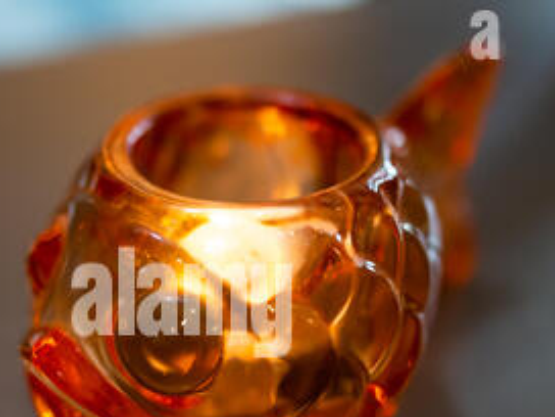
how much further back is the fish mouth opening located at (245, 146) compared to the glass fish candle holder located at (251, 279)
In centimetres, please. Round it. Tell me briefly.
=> 6 centimetres, approximately.
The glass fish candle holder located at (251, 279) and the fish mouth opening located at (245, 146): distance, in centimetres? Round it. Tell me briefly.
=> My estimate is 6 centimetres.
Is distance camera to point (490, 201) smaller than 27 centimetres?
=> No.
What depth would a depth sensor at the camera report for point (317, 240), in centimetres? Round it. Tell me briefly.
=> It's roughly 28 centimetres from the lens.
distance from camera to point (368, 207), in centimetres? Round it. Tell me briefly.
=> Looks like 28 centimetres.
